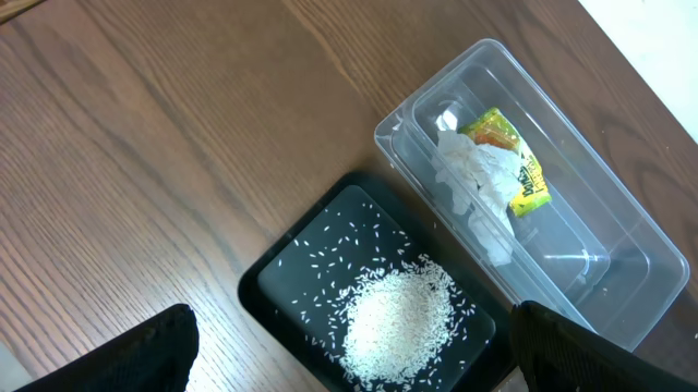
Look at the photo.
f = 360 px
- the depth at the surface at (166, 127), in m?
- ~0.394 metres
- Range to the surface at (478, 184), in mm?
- ~398 millimetres
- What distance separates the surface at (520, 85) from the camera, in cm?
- ~42.8 centimetres
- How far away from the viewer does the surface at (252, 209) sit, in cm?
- ~39.7 centimetres
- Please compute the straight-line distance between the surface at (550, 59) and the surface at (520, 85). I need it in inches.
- ~4.0 inches
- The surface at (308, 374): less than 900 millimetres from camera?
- yep
